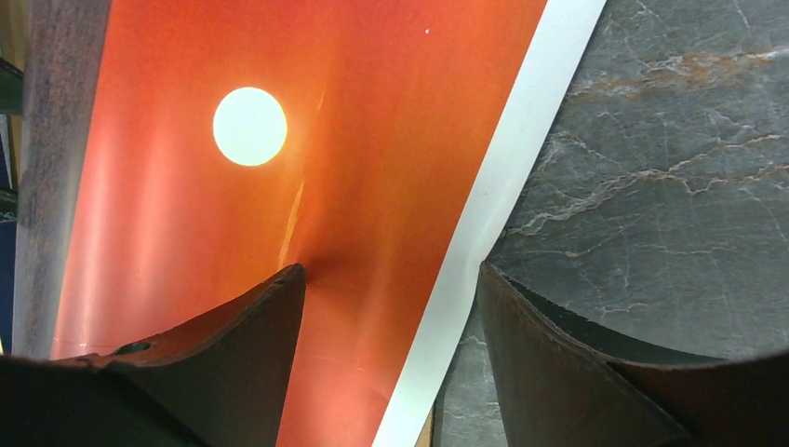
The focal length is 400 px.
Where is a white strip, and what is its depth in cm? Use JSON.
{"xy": [573, 34], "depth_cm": 12.9}
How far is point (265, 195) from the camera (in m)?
0.16
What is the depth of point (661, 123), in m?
0.12
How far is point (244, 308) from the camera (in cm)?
9.8
